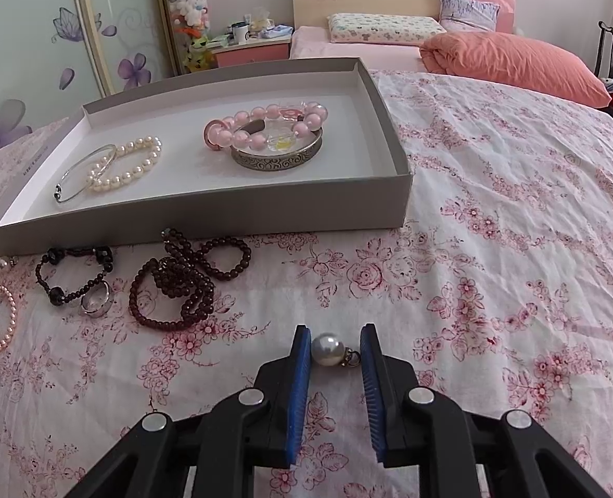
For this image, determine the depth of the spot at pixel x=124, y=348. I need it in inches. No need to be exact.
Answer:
I'd say 5 inches.
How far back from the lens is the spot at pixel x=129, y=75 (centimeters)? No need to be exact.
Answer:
It's about 142 centimeters away.
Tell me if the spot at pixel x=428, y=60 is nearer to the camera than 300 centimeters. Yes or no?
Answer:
yes
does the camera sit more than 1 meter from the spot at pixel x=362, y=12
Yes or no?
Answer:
yes
